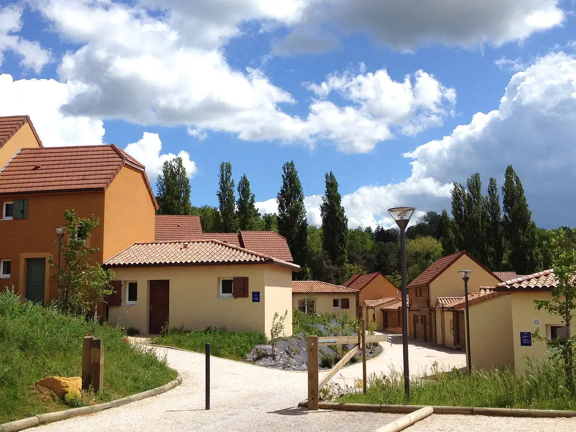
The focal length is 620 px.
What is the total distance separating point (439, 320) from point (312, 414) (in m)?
33.4

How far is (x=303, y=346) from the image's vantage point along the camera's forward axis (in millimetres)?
23469

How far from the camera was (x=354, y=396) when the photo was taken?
40.3 feet

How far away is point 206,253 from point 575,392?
17.3 metres

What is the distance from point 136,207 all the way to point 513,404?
22.1 metres

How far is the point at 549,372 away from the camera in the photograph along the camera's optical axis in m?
12.7

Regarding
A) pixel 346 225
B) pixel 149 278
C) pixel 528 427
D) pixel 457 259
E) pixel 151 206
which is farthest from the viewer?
pixel 346 225

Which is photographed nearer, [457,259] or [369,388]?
[369,388]

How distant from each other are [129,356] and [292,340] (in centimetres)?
920

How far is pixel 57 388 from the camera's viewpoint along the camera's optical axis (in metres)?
11.5

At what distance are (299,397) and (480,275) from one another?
121ft

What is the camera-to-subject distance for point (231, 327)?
987 inches

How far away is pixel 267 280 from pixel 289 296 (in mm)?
3936

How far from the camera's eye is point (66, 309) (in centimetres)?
2189

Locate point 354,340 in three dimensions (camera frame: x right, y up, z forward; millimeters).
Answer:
(1461, -2766, 13764)

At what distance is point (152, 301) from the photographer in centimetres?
2582

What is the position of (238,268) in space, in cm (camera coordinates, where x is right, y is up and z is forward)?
(-204, -214, 2525)

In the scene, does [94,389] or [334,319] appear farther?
[334,319]

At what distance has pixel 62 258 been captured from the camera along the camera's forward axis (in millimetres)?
24228

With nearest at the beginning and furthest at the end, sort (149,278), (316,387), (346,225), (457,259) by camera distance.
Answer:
(316,387), (149,278), (457,259), (346,225)

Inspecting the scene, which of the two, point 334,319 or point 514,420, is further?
point 334,319

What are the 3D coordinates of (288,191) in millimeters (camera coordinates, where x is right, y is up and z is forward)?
(40, 2483, 64000)

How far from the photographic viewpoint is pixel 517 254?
2325 inches
